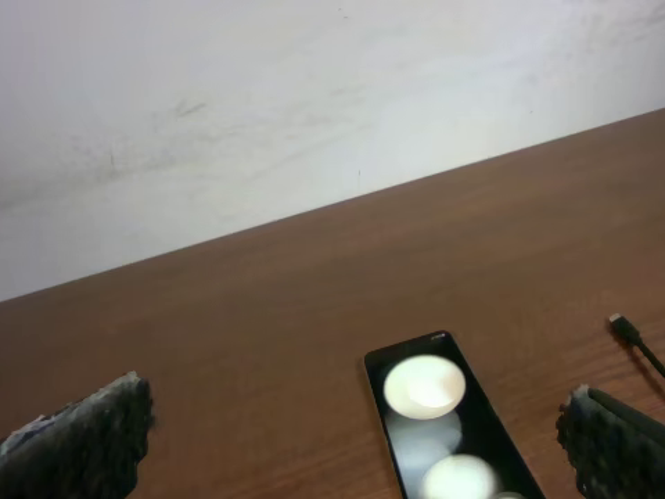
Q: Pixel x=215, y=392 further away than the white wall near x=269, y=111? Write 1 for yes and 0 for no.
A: 0
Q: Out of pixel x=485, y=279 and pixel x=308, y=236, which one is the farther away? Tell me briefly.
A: Pixel x=308, y=236, it's more distant.
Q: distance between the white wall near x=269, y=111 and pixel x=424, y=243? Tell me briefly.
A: That's roughly 10.3 in.
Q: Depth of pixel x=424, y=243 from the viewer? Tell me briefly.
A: Roughly 19.2 in.
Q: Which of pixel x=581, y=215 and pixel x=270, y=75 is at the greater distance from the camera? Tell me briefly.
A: Probably pixel x=270, y=75.
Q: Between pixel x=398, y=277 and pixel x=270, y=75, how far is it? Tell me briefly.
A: 11.9 in
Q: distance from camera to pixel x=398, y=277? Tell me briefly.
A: The depth is 17.5 in.
